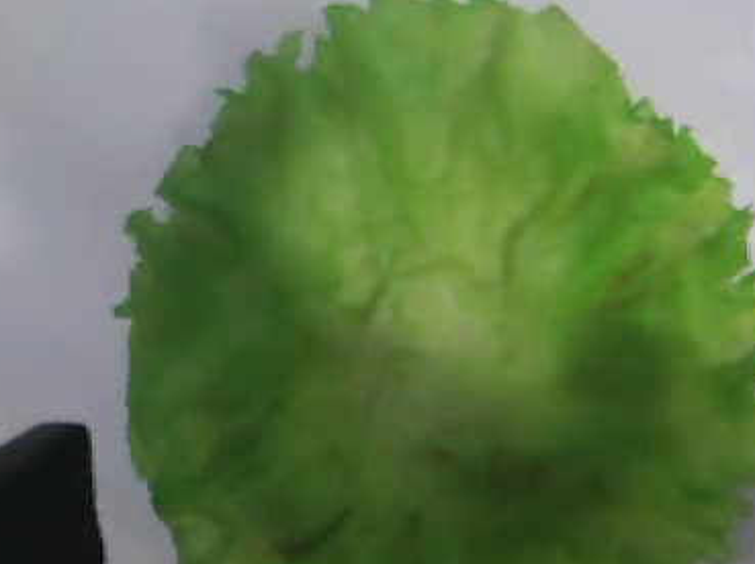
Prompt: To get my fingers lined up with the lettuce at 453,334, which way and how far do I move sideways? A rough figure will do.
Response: Probably 1 mm to the left.

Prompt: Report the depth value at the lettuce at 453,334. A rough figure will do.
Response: Its depth is about 168 mm.

